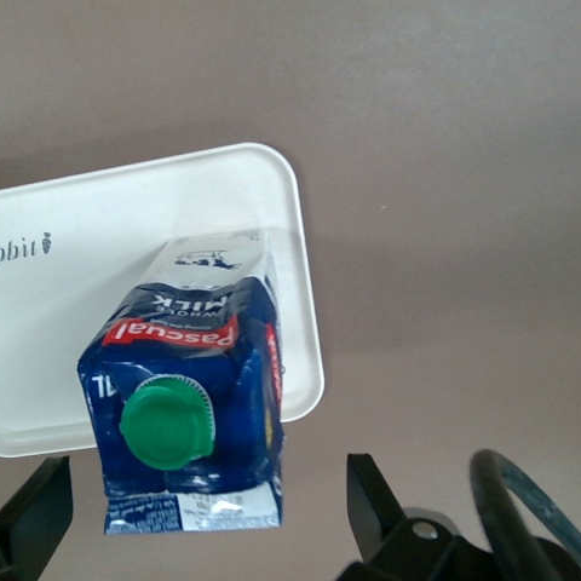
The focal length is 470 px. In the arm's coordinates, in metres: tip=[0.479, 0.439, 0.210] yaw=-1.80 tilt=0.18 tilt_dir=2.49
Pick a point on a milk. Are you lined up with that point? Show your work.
Milk: at (183, 375)
Going straight down, the gripper lands at: (209, 461)
Offset right in the image ≈ -0.009 m
Offset up in the image ≈ 0.030 m
Image right, in the arm's axes = (cos(yaw), sin(yaw)) = (cos(-1.80), sin(-1.80)) = (-0.227, -0.974)
Image up, in the arm's axes = (-sin(yaw), cos(yaw)) = (0.974, -0.227)
Move = offset right × image right + offset up × image up = -0.009 × (-0.227, -0.974) + 0.030 × (0.974, -0.227) = (0.031, 0.002) m
Target = tip + move = (0.479, 0.439) + (0.031, 0.002) = (0.510, 0.441) m
Length of the move = √(0.031² + 0.002²) = 0.031 m
Lined up (within 0.02 m)? 0.031 ≥ 0.02, so no
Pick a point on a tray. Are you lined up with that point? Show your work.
Tray: at (33, 326)
Going straight down, the gripper lands at: (209, 461)
Offset right in the image ≈ -0.164 m
Offset up in the image ≈ -0.023 m (measured parallel to the ground, though from here the point appears above the landing spot)
Image right, in the arm's axes = (cos(yaw), sin(yaw)) = (cos(-1.80), sin(-1.80)) = (-0.227, -0.974)
Image up, in the arm's axes = (-sin(yaw), cos(yaw)) = (0.974, -0.227)
Move = offset right × image right + offset up × image up = -0.164 × (-0.227, -0.974) + (-0.023) × (0.974, -0.227) = (0.015, 0.165) m
Target = tip + move = (0.479, 0.439) + (0.015, 0.165) = (0.494, 0.604) m
Length of the move = √(0.015² + 0.165²) = 0.166 m
Lined up (within 0.02 m)? 0.166 ≥ 0.02, so no
